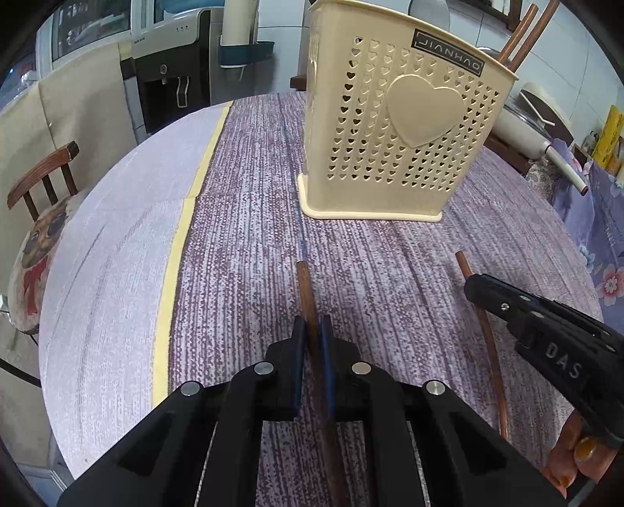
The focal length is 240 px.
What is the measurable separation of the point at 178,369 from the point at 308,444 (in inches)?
3.06

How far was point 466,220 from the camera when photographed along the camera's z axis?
0.207m

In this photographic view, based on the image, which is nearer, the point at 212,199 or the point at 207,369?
the point at 207,369

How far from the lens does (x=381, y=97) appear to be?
10.5cm

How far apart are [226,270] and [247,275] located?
0.047 ft

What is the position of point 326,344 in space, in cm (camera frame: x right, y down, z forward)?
(0.6, 3.4, 9.4)

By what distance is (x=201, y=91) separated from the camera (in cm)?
47.3

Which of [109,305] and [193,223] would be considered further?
[193,223]

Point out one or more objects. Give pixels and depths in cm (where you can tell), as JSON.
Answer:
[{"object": "wooden chair", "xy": [43, 167]}, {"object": "cream utensil holder", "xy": [394, 136], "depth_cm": 13.0}, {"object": "water dispenser", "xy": [171, 74]}, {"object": "brown chopstick", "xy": [304, 284], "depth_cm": 14.4}]

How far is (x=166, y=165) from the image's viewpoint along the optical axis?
0.212m

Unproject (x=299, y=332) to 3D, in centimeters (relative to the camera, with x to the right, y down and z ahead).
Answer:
(-0.6, 3.1, 10.2)

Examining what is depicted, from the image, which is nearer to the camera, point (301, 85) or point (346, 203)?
point (346, 203)

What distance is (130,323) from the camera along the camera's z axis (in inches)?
4.46

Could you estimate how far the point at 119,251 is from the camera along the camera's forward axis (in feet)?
0.465

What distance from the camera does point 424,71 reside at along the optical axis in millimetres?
90

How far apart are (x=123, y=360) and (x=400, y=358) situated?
16.4 cm

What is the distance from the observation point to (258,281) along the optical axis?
0.470 ft
